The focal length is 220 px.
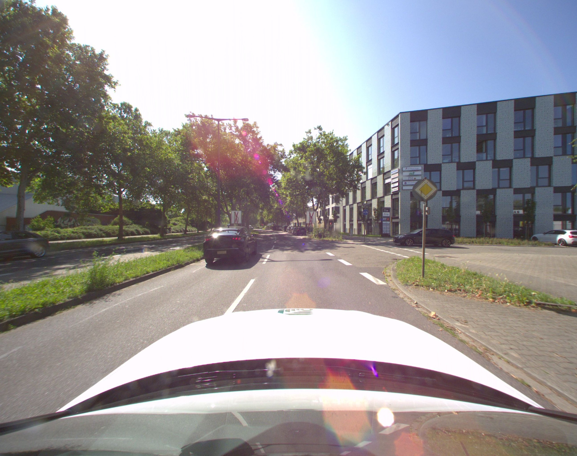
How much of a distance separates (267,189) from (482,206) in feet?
92.8

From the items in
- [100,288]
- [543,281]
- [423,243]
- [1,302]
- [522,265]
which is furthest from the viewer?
[423,243]

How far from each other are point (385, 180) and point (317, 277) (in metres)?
33.5

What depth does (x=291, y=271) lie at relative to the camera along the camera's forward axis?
24.2ft

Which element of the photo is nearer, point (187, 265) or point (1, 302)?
point (1, 302)

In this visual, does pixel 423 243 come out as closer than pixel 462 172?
Yes

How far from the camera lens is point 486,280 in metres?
5.09

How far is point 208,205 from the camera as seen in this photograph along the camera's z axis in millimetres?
55528

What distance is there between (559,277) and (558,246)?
714 inches

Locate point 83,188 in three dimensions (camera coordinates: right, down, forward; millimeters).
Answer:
(-21877, -4003, 22616)

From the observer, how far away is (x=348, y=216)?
5018 cm

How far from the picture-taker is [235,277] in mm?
6852

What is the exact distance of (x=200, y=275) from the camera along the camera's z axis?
7.25m

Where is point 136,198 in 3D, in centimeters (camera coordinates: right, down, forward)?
(-2267, -412, 3129)

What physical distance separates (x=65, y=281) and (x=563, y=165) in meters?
45.6

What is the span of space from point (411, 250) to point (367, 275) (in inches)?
365

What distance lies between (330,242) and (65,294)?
18.1m

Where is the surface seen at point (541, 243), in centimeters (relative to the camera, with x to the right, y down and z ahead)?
(2171, 146, 1885)

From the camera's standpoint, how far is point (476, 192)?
28975mm

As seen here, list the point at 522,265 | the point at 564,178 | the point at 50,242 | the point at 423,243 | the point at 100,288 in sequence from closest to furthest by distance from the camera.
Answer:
the point at 100,288, the point at 522,265, the point at 50,242, the point at 423,243, the point at 564,178

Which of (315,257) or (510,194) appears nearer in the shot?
(315,257)

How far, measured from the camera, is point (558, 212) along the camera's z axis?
27.6 metres

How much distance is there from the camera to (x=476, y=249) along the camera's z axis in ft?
48.5
